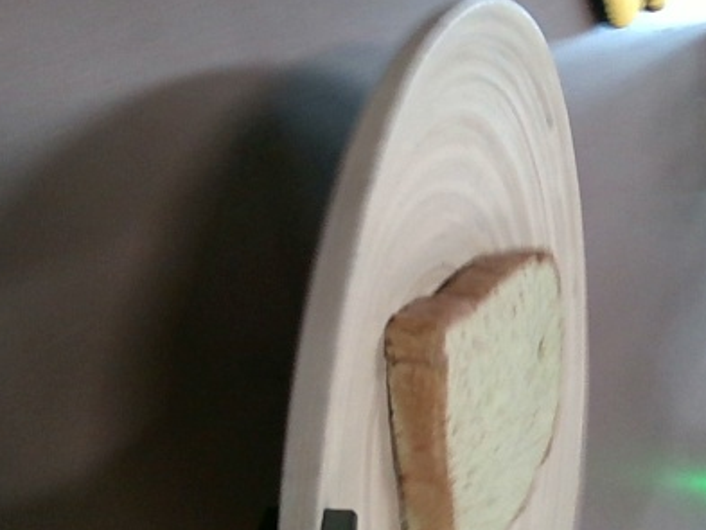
**Question:** is the camera less than 30 centimetres away from the bread
Write 1 for yes and 0 for no.
**Answer:** 1

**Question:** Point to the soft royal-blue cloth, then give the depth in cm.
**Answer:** No soft royal-blue cloth in this image.

**Question:** At which pixel can you see a plate, and how far away, in cm?
**Answer:** (453, 198), 24.0 centimetres

